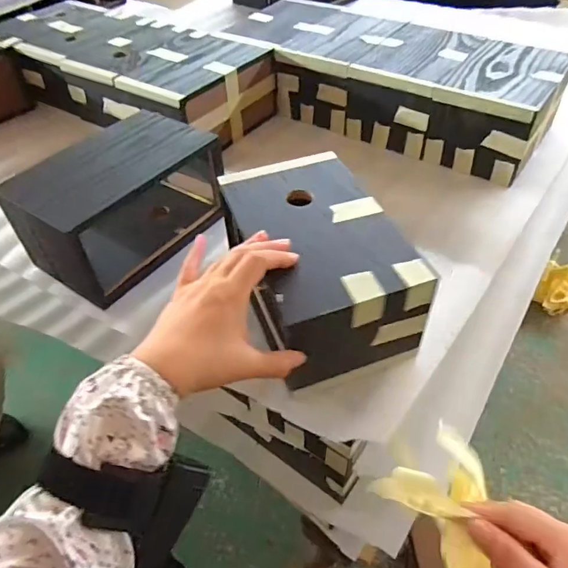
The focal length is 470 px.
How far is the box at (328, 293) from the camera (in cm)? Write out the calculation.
Edge pixels: (300, 158), (369, 366)
Physical size: about 21.6 cm
Apparent size = sqrt((369 - 300)^2 + (366 - 158)^2) = 219 px
Distance = focal length * physical size / apparent size = 470 * 21.6 / 219 = 46.4 cm
